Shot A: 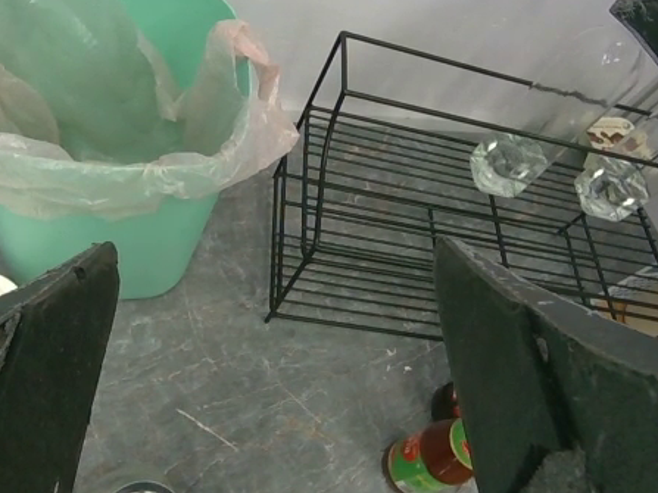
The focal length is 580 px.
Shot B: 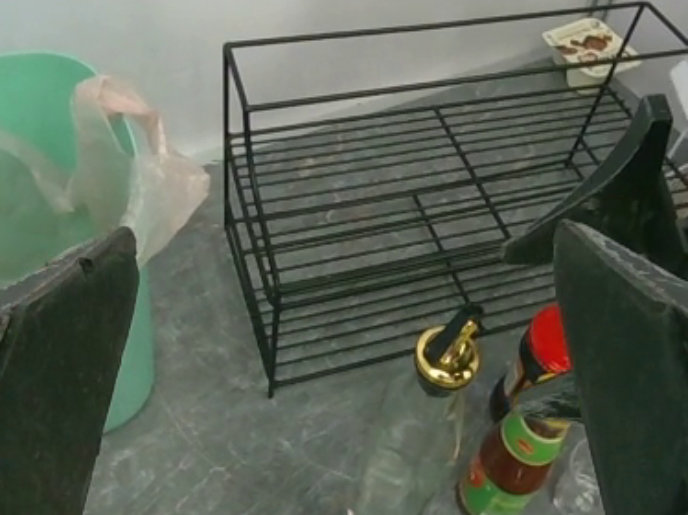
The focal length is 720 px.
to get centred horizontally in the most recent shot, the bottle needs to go left.
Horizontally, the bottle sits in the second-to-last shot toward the right.
